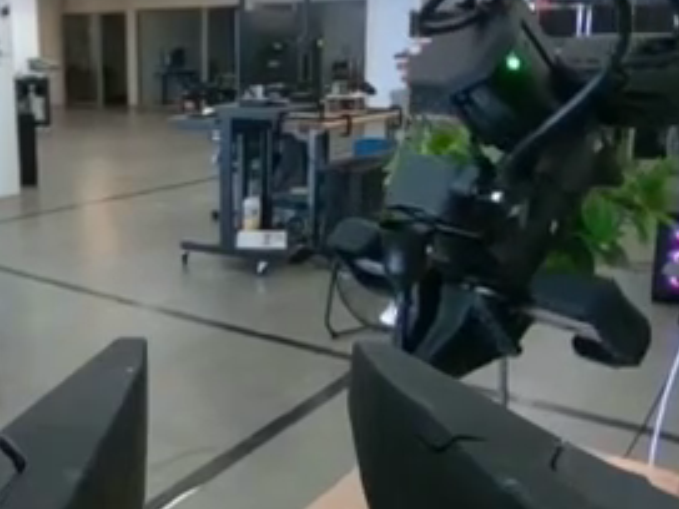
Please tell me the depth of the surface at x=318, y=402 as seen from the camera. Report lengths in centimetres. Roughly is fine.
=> Roughly 278 cm.
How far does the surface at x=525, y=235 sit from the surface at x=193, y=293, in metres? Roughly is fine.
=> roughly 3.36 m
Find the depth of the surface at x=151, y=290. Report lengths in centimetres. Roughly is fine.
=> Roughly 376 cm.
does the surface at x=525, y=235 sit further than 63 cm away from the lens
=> Nope
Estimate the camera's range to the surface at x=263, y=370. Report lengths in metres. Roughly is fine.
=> I'd estimate 3.00 m.
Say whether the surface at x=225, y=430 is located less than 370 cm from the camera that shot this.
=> Yep
